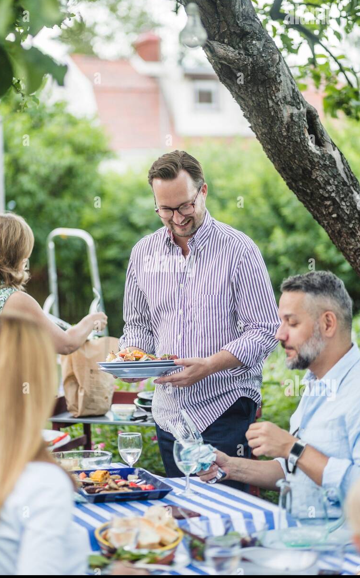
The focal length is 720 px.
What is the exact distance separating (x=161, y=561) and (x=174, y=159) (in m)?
1.97

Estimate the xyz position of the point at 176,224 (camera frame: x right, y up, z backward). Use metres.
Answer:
(-0.02, 0.31, -3.48)

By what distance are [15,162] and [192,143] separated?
5.46 metres

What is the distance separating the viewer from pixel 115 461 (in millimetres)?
5993

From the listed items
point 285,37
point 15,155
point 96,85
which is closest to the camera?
point 285,37

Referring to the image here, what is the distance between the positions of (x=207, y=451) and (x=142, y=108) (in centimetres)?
2478

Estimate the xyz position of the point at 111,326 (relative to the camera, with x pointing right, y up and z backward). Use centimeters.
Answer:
(-131, -71, -1364)

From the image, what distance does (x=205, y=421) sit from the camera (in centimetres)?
333

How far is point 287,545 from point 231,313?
4.89 feet

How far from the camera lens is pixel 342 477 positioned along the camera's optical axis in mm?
2381

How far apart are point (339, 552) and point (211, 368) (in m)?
1.24

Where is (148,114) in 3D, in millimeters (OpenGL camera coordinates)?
(-1144, 6389, -26233)

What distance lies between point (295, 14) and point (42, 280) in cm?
1062

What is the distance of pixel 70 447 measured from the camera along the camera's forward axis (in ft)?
16.9

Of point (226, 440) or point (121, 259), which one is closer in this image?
point (226, 440)

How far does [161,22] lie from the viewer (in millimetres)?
21174

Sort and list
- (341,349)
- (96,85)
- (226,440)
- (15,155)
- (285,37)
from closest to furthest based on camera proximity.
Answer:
1. (341,349)
2. (226,440)
3. (285,37)
4. (15,155)
5. (96,85)

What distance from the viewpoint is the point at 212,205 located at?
44.5 feet

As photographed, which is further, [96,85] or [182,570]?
[96,85]

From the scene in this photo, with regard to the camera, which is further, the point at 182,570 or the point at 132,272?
the point at 132,272

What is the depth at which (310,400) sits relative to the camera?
272cm

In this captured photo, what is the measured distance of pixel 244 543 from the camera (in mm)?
2097

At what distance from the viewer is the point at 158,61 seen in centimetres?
2589
